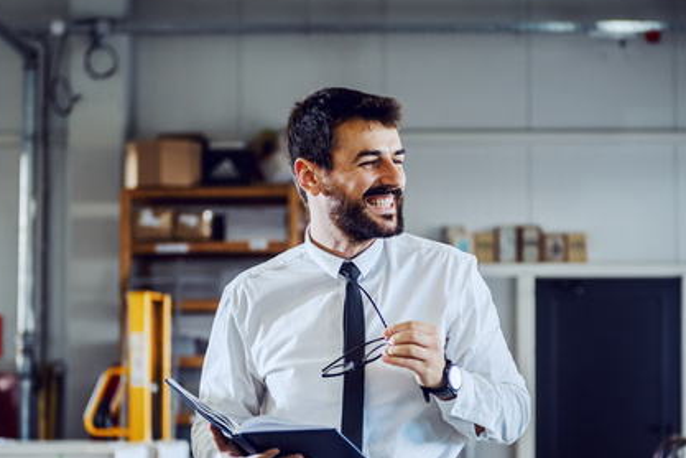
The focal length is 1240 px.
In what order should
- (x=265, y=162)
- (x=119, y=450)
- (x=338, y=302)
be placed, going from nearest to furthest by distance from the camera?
(x=338, y=302) < (x=119, y=450) < (x=265, y=162)

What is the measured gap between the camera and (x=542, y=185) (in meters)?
8.66

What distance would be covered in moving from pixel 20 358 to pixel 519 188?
11.9ft

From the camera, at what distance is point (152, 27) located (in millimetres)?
8661

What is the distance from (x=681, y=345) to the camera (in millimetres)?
8463

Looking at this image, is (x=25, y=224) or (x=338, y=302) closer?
(x=338, y=302)

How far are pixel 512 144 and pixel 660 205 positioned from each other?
43.6 inches

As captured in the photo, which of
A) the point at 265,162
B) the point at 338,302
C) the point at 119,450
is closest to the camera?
the point at 338,302

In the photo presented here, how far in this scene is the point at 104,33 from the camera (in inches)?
339

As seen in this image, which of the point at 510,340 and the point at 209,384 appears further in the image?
the point at 510,340

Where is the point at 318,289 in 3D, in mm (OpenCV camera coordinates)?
(-40, 97, 2011)

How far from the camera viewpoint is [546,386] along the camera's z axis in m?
8.48

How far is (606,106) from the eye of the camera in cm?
871

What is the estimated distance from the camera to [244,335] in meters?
2.04

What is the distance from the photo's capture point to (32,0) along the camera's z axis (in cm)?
899

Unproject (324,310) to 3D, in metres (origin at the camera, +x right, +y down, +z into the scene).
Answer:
(-0.03, 0.13, 1.96)

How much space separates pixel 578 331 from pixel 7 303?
13.0ft

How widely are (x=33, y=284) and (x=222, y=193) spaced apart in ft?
5.28

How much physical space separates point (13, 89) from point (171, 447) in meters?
3.56

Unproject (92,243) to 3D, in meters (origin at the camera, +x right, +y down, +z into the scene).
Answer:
(-1.70, 0.10, 8.50)

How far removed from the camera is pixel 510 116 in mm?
8769

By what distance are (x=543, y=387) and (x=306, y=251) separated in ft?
21.9
